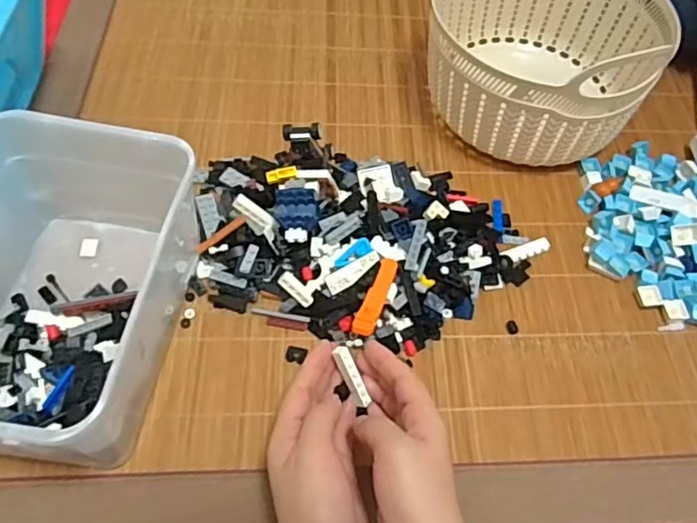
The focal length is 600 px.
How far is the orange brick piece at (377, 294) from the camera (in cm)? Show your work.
Endpoints: (394, 260), (357, 339)
Physical size ≈ 6.9 cm
Apparent size = sqrt((394 - 357)^2 + (339 - 260)^2) = 87 px
Depth = focal length * physical size / apparent size = 600 * 6.9 / 87 = 47.6 cm
